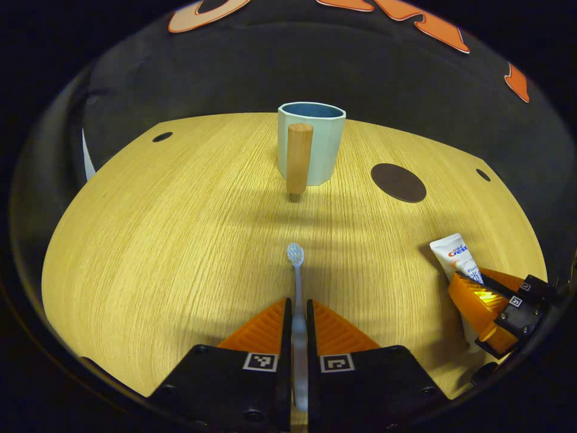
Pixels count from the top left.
<question>Figure out whether the dark round coaster at x=398, y=182 or the wooden desktop at x=164, y=240 is nearer the camera.
[a] the wooden desktop
[b] the dark round coaster</question>
<answer>[a]</answer>
<question>Figure out whether the light blue toothbrush at x=297, y=271 or the pale blue cup at x=318, y=142 is nearer the camera.
[a] the pale blue cup
[b] the light blue toothbrush</question>
<answer>[b]</answer>
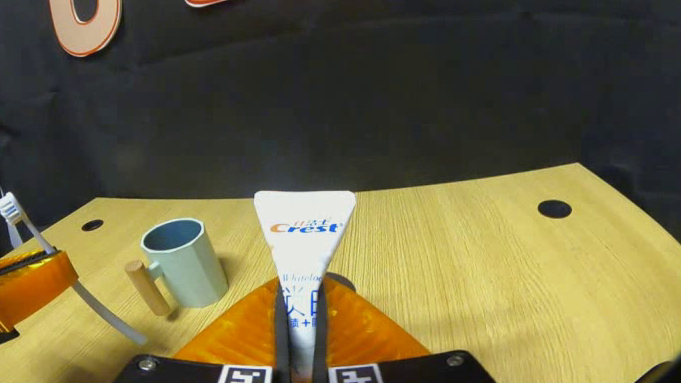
<question>Figure out whether the cup at x=185, y=260 or the white toothpaste tube at x=305, y=227 is nearer the camera.
[a] the cup
[b] the white toothpaste tube</question>
<answer>[b]</answer>
<question>Figure out whether the point at x=226, y=279 or the point at x=303, y=214 is nearer the camera.
[a] the point at x=226, y=279
[b] the point at x=303, y=214</question>
<answer>[b]</answer>
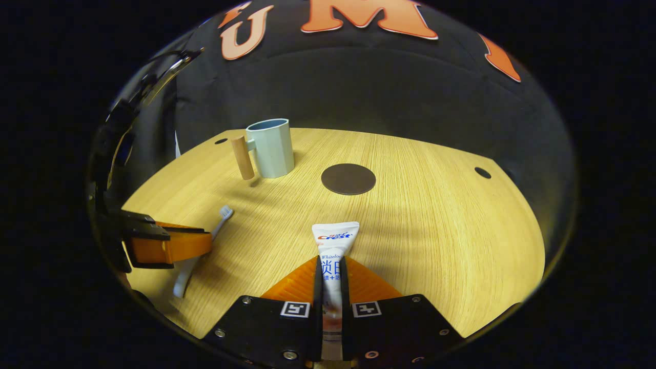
<question>Figure out whether the point at x=365, y=295 or the dark round coaster at x=349, y=179 is nearer the camera.
[a] the dark round coaster at x=349, y=179
[b] the point at x=365, y=295</question>
<answer>[b]</answer>
<question>Figure out whether the point at x=238, y=78 or the white toothpaste tube at x=334, y=240 is nearer the camera.
[a] the point at x=238, y=78
[b] the white toothpaste tube at x=334, y=240</question>
<answer>[b]</answer>
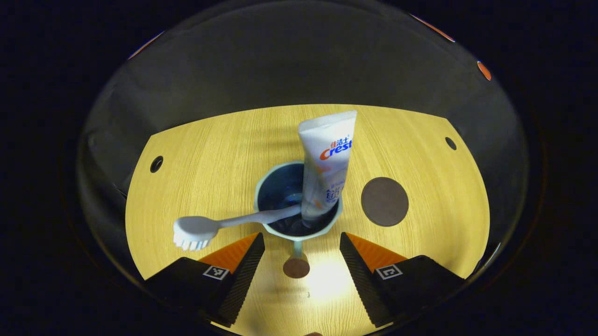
<question>Figure out whether the dark round coaster at x=384, y=201 or the wooden desktop at x=210, y=149 is nearer the camera.
[a] the wooden desktop
[b] the dark round coaster</question>
<answer>[b]</answer>
<question>Figure out whether the point at x=275, y=68 or the point at x=173, y=136 is nearer the camera.
[a] the point at x=173, y=136
[b] the point at x=275, y=68</question>
<answer>[b]</answer>
